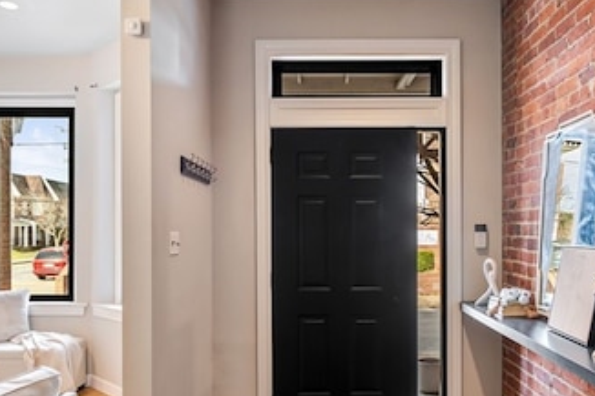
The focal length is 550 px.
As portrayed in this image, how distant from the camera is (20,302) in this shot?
4706 mm

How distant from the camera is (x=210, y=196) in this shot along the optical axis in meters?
3.60

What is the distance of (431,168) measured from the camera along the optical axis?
12.2 ft

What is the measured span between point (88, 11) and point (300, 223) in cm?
220

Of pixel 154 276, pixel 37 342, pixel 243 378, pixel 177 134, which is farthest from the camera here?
pixel 37 342

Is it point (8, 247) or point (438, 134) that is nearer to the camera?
point (438, 134)

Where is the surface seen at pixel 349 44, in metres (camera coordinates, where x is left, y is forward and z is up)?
(-0.35, 3.68, 1.00)

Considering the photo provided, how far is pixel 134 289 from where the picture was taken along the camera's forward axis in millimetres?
2322

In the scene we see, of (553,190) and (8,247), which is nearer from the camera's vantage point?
(553,190)

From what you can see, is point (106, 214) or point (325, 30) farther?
point (106, 214)

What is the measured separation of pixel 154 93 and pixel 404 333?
2.19 meters

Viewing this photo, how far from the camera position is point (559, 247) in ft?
8.67

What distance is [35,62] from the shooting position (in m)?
5.10

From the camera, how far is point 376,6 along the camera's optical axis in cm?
370

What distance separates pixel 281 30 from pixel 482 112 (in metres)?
1.44

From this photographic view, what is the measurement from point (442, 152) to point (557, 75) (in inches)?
39.4

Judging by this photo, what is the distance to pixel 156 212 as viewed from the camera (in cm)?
242

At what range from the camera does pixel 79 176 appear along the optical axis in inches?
194

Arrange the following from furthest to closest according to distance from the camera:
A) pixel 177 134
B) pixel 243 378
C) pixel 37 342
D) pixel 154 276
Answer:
pixel 37 342, pixel 243 378, pixel 177 134, pixel 154 276

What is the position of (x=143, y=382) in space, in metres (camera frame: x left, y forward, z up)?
(0.65, 2.31, -0.78)

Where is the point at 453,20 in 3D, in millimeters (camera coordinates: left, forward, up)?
(-1046, 3689, 1167)

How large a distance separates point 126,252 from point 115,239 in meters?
2.69

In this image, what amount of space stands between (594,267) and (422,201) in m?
1.60
